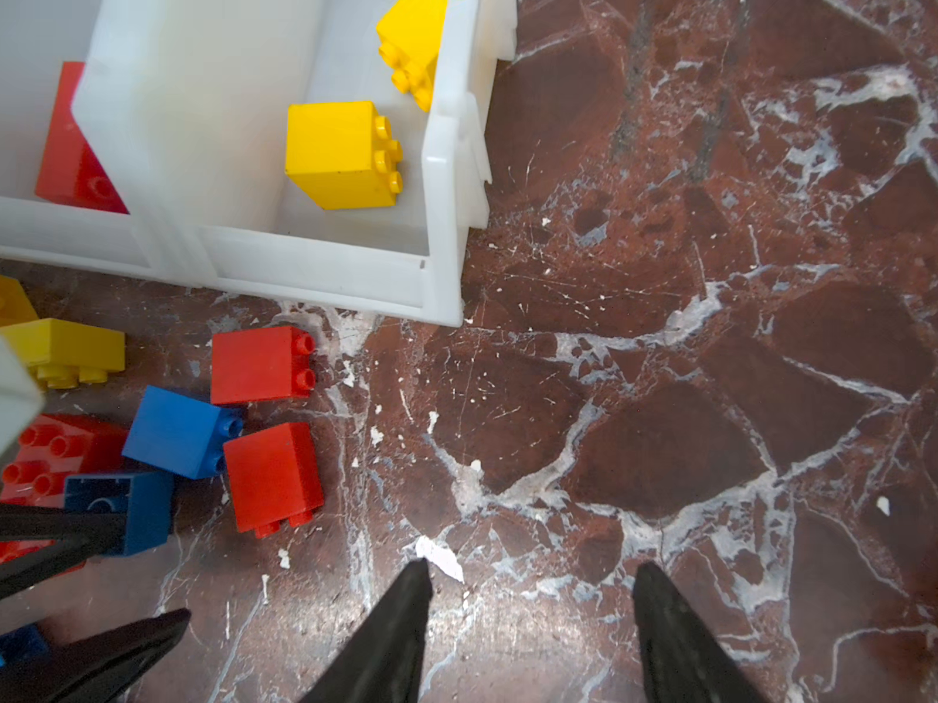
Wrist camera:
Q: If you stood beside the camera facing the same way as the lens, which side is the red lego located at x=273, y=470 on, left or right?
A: left
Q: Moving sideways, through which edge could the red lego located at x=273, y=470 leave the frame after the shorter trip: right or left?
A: left
